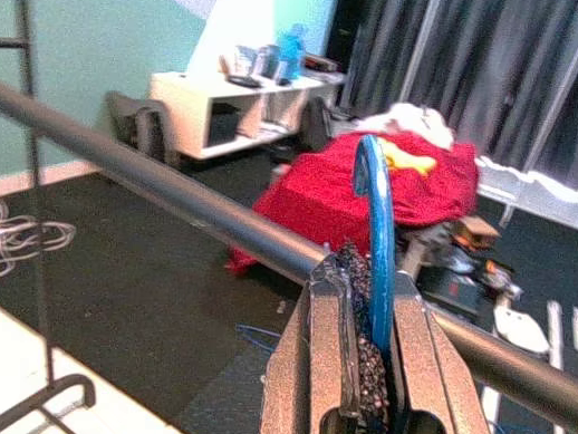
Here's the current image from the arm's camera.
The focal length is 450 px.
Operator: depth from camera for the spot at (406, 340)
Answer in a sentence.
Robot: The spot at (406, 340) sits about 77 millimetres away.
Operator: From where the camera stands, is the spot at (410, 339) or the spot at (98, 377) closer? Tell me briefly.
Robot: The spot at (410, 339), I think.
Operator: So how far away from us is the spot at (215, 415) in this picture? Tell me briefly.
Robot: Around 1072 millimetres.
